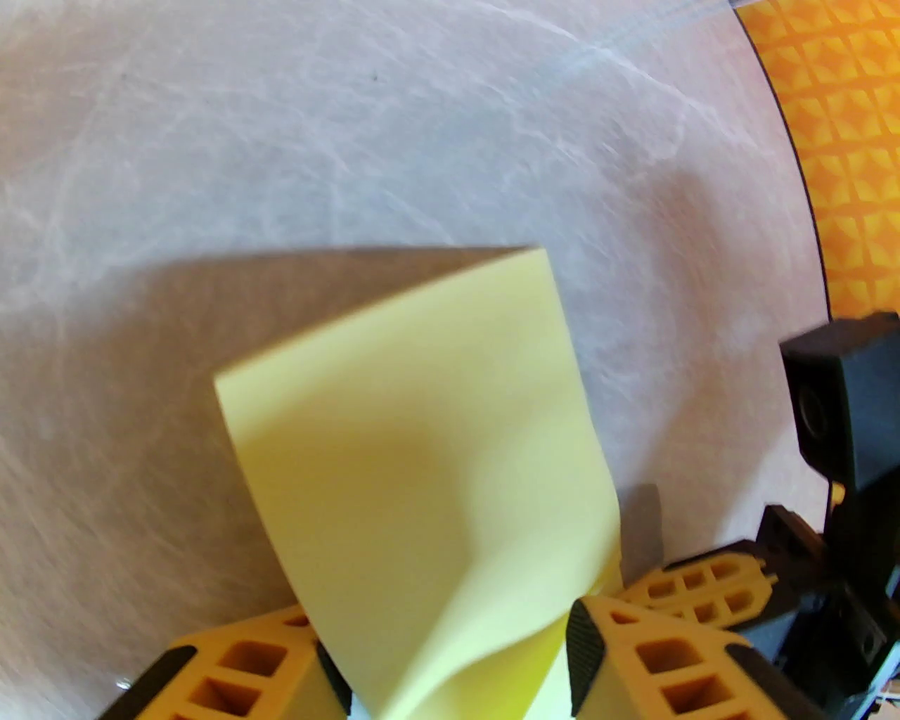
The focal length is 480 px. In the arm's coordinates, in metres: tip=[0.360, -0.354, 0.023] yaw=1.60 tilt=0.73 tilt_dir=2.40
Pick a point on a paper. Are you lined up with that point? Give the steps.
Paper: at (422, 436)
Where the gripper would land if lowered vertically: (397, 580)
Error right in the picture: about 0.007 m
Error up in the picture: about 0.033 m
Picture right, in the arm's axes = (cos(yaw), sin(yaw)) = (cos(1.60), sin(1.60)) = (-0.029, 1.000)
Picture up, in the arm's axes = (-sin(yaw), cos(yaw)) = (-1.000, -0.029)
Move = error right * picture right + error up * picture up = 0.007 * (-0.029, 1.000) + 0.033 * (-1.000, -0.029) = (-0.033, 0.006) m
Target = tip + move = (0.360, -0.354) + (-0.033, 0.006) = (0.327, -0.348) m
Length of the move = sqrt((-0.033)^2 + 0.006^2) = 0.034 m
Lined up (within 0.02 m)? 0.034 >= 0.02, so no
